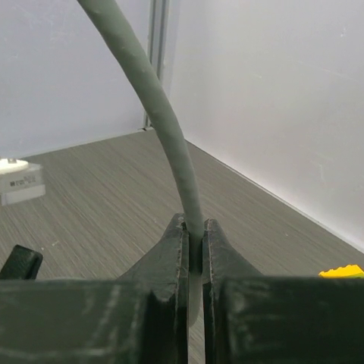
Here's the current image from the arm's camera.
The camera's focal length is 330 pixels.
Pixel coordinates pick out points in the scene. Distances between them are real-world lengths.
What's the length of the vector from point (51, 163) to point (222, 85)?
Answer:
About 37.0 centimeters.
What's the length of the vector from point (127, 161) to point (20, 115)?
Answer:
About 22.6 centimeters.
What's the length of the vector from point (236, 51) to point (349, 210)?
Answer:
About 36.0 centimeters.
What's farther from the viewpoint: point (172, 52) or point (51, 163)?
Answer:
Point (172, 52) is the farther one.
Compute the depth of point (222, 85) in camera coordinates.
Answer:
Around 67.8 centimeters.
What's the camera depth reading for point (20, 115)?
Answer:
Around 66.3 centimeters.
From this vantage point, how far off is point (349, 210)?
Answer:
54.0 centimeters, roughly.
